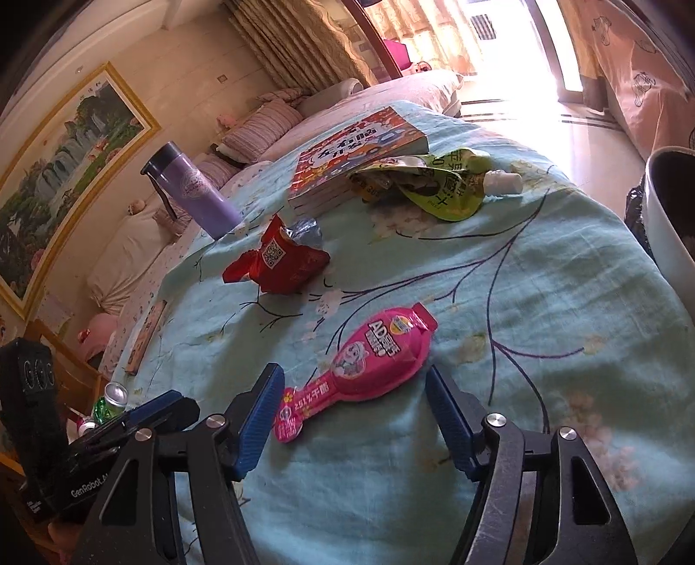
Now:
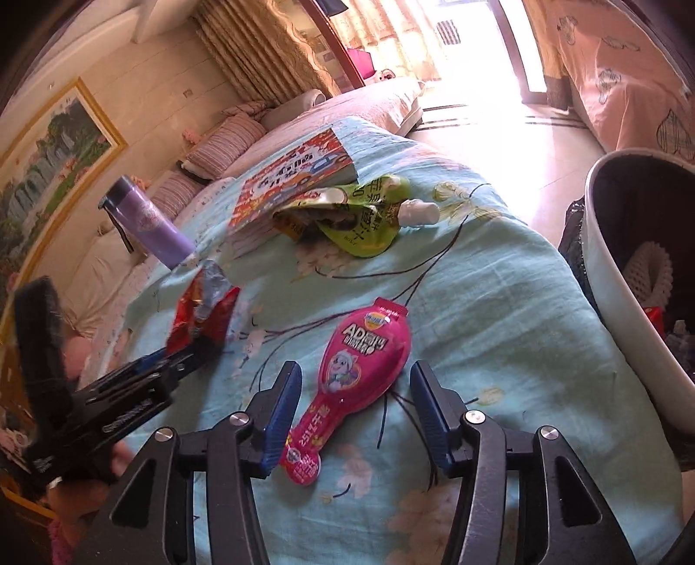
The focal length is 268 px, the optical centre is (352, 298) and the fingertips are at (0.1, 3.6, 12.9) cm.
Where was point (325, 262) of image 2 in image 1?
[406, 226]
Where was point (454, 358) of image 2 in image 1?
[558, 308]
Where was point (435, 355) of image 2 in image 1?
[537, 305]
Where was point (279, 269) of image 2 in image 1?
[352, 232]
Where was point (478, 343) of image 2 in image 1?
[578, 296]
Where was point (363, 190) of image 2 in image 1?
[443, 159]
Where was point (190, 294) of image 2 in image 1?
[261, 246]
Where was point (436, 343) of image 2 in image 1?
[538, 294]
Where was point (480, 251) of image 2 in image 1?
[564, 220]
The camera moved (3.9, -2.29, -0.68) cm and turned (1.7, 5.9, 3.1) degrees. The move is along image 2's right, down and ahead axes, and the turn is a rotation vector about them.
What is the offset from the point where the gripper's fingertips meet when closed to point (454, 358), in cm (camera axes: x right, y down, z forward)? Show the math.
In image 1: (558, 308)
Lens distortion: too large to triangulate
Estimated depth: about 11.4 cm
Right of the camera: about 4.6 cm
Down from the camera: about 2.7 cm
From the fingertips = (right, down, depth) - fingertips = (4.6, 2.7, 11.4) - (0.1, 3.6, 12.9) = (4.5, -0.9, -1.5) cm
Between the fingers? maybe
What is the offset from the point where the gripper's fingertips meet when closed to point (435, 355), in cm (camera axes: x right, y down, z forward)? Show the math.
In image 1: (537, 305)
Lens distortion: too large to triangulate
Estimated depth: about 12.0 cm
Right of the camera: about 3.9 cm
Down from the camera: about 2.7 cm
From the fingertips = (right, down, depth) - fingertips = (3.9, 2.7, 12.0) - (0.1, 3.6, 12.9) = (3.8, -0.9, -0.9) cm
Between the fingers? maybe
